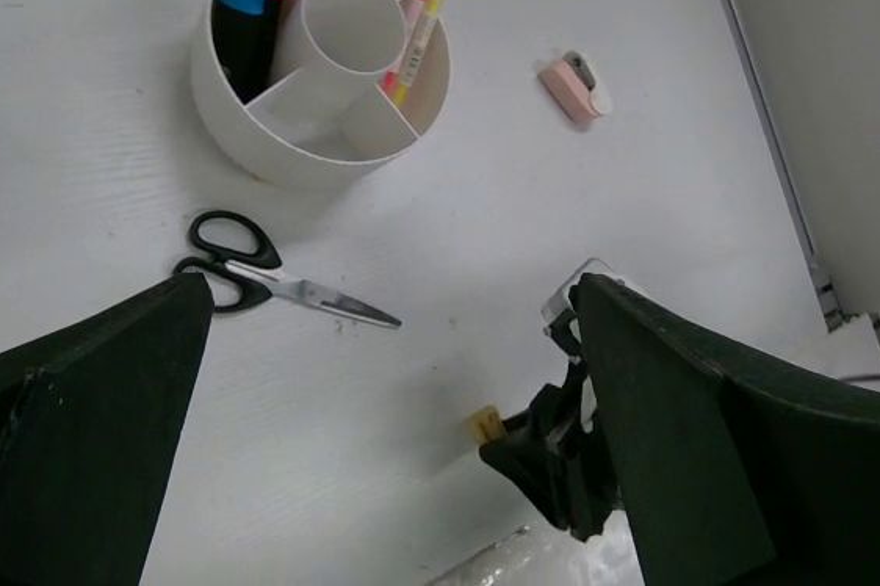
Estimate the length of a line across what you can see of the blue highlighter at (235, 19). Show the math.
Real size ~ 2.8 cm
Edges: (211, 19), (261, 21)
Size in pixels = sqrt((261 - 211)**2 + (21 - 19)**2) = 50 px
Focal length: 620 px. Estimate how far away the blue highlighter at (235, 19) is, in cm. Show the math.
Distance from the camera = focal length * real size / size in pixels = 620 * 2.8 / 50 = 34.7 cm
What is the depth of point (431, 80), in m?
0.392
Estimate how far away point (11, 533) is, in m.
0.078
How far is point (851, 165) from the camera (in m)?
0.702
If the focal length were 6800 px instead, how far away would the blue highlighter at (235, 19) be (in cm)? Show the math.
Distance from the camera = focal length * real size / size in pixels = 6800 * 2.8 / 50 = 380.8 cm
